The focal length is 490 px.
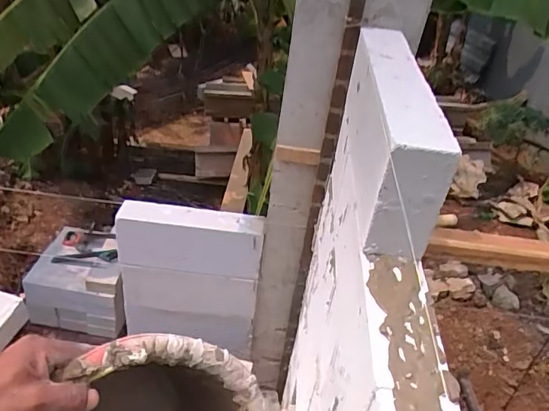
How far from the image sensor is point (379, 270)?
2.570 ft

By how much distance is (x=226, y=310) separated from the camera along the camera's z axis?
1917 mm

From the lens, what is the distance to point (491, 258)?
1.63m

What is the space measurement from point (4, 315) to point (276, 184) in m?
1.11

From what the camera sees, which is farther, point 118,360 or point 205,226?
point 205,226

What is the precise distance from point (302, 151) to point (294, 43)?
324 mm

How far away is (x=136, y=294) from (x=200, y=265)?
33.3cm

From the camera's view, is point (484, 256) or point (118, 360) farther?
point (484, 256)

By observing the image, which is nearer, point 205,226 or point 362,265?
point 362,265

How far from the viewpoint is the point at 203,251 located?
1744 mm

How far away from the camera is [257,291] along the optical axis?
182.8 cm

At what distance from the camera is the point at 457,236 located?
1663 mm

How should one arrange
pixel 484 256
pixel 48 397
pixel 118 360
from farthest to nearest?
pixel 484 256 → pixel 118 360 → pixel 48 397

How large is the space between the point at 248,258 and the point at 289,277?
162 millimetres

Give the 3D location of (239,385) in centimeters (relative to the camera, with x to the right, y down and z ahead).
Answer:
(-3.8, 19.6, 52.9)

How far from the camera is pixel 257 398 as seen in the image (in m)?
0.54

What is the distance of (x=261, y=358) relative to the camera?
6.657 ft

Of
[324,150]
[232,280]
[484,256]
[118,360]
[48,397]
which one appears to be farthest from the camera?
[232,280]

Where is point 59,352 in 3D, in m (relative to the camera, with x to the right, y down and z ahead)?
(-0.193, 0.133, 0.437)

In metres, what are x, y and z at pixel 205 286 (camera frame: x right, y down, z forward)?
(-0.263, 0.310, 1.853)

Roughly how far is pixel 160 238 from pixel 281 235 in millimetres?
435

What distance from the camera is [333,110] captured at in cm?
133.6

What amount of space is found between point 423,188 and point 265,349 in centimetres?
143.6
